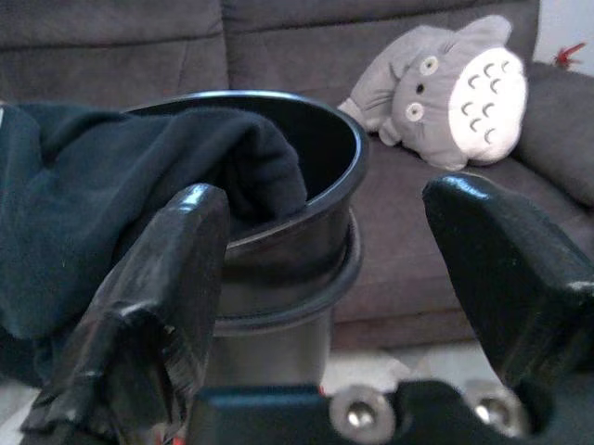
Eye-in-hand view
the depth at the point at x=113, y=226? 17.2cm
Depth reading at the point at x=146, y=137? 19.9cm
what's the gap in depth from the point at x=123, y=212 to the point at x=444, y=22 83.7cm
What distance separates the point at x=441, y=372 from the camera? 88.0cm
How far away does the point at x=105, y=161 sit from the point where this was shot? 19.8cm
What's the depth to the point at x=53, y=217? 17.4cm
